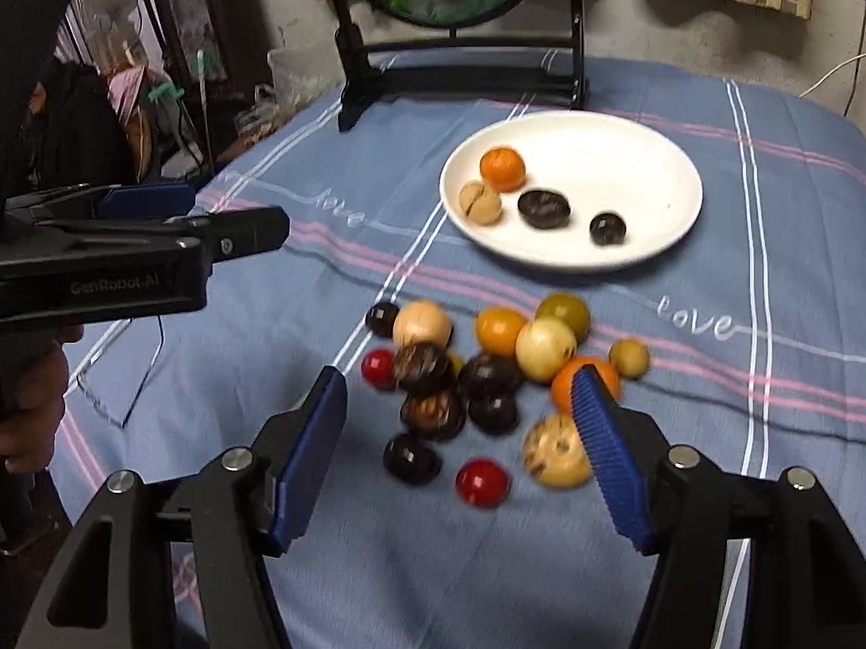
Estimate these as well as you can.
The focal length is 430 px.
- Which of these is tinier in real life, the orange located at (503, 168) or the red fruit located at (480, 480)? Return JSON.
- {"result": "red fruit"}
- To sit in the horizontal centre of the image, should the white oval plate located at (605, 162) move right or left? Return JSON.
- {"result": "left"}
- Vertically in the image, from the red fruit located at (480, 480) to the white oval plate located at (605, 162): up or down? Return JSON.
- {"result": "up"}
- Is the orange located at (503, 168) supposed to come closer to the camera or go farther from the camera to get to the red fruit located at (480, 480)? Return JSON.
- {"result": "closer"}
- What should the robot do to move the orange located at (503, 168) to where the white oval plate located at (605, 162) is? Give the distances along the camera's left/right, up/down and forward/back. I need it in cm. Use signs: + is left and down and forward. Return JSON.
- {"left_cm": -11.6, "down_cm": -1.8, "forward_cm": 3.2}
